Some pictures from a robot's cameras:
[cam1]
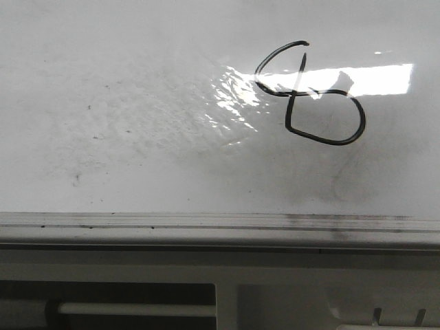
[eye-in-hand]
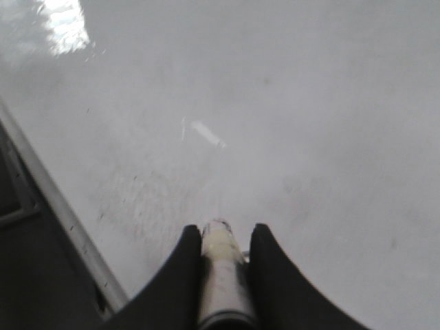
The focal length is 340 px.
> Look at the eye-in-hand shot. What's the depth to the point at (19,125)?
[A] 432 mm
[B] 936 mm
[A]
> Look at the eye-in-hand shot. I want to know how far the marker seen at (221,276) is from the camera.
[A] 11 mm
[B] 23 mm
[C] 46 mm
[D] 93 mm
[D]
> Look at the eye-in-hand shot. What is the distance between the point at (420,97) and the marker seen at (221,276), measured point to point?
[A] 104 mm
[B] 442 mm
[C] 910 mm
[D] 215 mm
[D]
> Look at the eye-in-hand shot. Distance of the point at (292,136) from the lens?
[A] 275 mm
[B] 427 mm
[A]
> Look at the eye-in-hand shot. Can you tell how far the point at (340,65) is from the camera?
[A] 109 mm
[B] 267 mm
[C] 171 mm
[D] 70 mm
[B]
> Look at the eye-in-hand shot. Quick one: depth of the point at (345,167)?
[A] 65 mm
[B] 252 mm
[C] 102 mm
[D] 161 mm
[B]
